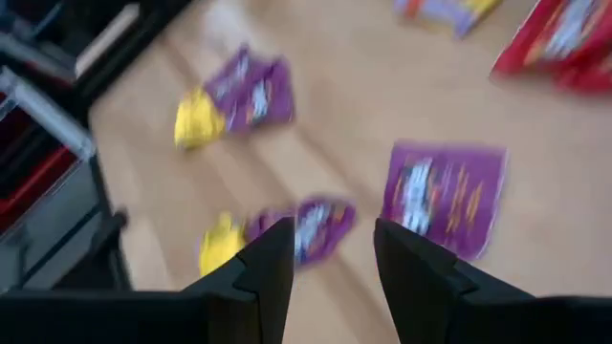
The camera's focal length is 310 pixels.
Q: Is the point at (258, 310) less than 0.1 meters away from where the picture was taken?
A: yes
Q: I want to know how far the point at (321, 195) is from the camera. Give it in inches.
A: Looks like 10.0 inches.
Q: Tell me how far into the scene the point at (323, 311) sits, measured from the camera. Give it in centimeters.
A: Looks like 21.7 centimeters.
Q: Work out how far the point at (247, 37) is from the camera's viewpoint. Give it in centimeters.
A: The camera is 39.1 centimeters from the point at (247, 37).
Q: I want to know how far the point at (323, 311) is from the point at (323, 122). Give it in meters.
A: Roughly 0.158 meters in a straight line.
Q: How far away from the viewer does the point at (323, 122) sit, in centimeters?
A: Close to 28.3 centimeters.
